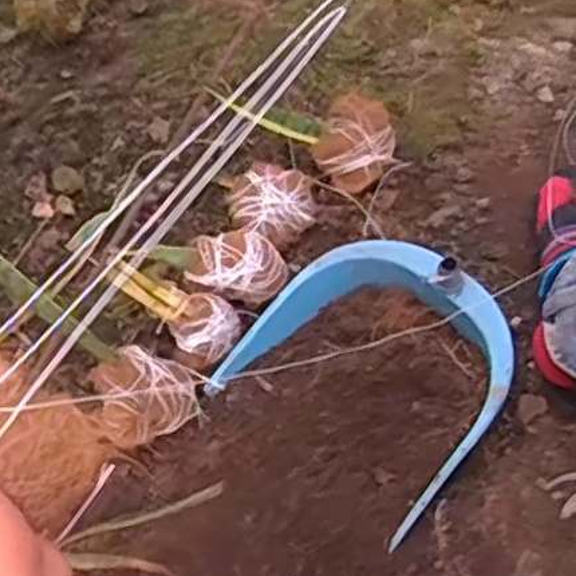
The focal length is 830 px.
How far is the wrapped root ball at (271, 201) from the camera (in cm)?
90.0
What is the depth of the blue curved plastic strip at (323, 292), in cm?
78.8
